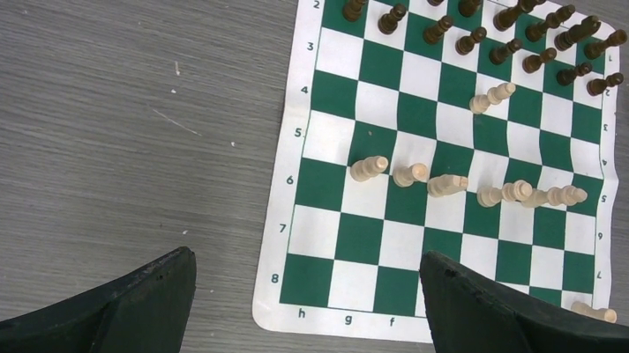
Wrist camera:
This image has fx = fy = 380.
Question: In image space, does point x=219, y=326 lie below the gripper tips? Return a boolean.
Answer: True.

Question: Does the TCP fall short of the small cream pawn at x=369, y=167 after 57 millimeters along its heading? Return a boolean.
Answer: true

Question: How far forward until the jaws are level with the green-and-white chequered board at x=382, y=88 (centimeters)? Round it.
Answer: It's 20 centimeters.

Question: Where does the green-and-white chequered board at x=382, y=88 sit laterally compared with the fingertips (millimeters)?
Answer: I'd say 60 millimeters to the right.

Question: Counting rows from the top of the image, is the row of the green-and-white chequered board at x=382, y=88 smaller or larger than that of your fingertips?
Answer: The row number is smaller for the green-and-white chequered board at x=382, y=88.

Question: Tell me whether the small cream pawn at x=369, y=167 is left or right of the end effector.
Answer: Right, that's it.

